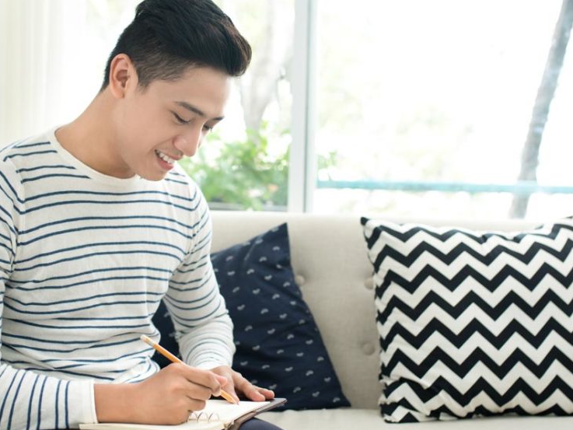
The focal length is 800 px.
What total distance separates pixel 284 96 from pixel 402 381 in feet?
3.75

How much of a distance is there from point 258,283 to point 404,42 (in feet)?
3.36

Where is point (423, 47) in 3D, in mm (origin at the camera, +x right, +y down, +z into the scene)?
(411, -506, 2450)

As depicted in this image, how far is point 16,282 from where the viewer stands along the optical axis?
1.18m

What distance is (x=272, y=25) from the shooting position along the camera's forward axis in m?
2.54

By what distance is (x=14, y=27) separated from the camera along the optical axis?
2291mm

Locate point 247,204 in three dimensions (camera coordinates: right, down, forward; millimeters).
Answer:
(-126, -35, 2594)

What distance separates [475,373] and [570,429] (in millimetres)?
210

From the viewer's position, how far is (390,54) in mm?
2461

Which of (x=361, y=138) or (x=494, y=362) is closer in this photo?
(x=494, y=362)

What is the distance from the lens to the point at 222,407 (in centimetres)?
119

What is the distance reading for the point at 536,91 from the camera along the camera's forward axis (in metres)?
2.39

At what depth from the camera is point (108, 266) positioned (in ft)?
4.12

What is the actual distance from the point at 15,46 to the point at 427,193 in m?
1.30

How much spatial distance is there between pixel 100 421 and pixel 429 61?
170 cm

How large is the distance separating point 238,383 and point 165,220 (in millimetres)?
299

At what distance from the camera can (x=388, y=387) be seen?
1.72 meters

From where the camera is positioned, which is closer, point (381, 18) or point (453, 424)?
point (453, 424)

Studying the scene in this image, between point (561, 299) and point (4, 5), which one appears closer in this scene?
point (561, 299)

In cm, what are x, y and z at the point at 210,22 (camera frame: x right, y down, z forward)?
(-12, -29, 123)

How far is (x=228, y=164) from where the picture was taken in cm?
259
